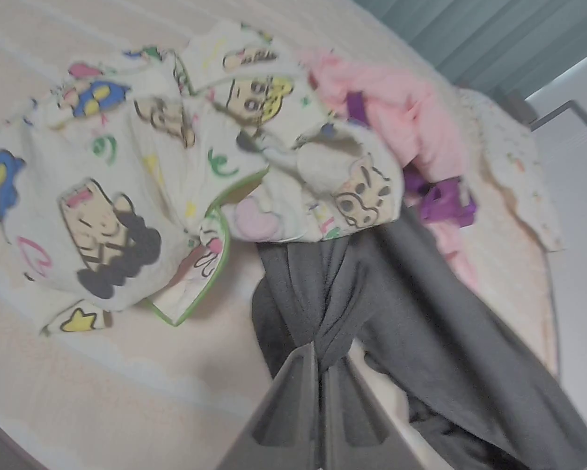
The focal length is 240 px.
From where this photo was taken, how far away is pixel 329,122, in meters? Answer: Looks like 0.150 m.
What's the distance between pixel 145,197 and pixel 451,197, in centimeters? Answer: 29.4 cm
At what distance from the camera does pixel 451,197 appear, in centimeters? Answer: Somewhere near 24.9 cm.
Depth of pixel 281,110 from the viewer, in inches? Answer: Its depth is about 6.0 in.
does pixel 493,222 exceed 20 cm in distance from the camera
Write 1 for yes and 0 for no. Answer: 1
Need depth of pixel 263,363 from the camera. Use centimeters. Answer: Approximately 15.9 cm.
